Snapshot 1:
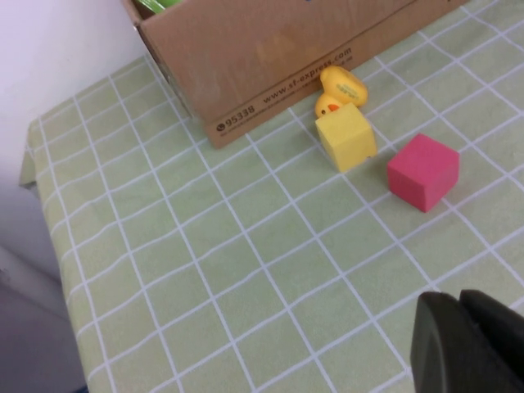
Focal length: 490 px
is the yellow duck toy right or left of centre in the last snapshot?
Right.
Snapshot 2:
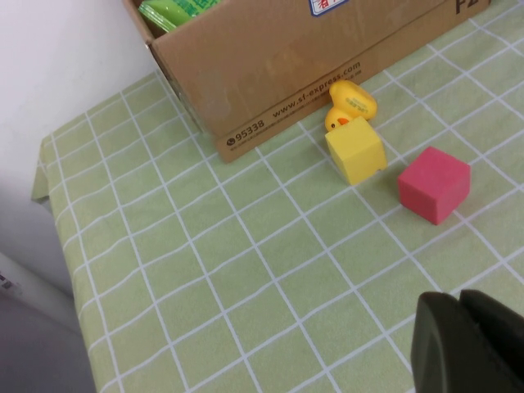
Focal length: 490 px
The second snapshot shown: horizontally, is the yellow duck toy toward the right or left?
Right.
